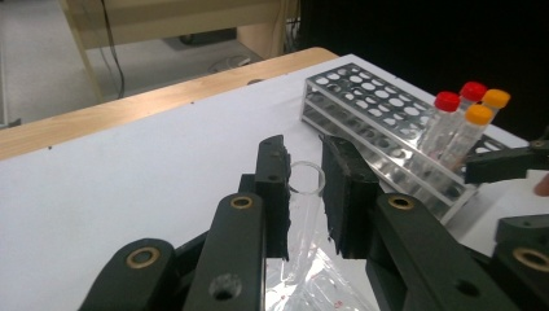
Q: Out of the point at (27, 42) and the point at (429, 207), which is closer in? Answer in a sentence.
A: For the point at (27, 42) versus the point at (429, 207), closer to the camera is the point at (429, 207).
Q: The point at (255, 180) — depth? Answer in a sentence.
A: The camera depth at the point at (255, 180) is 7.9 cm.
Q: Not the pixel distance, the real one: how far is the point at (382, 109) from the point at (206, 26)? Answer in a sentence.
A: The vector from the point at (382, 109) to the point at (206, 26) has a length of 153.2 cm.
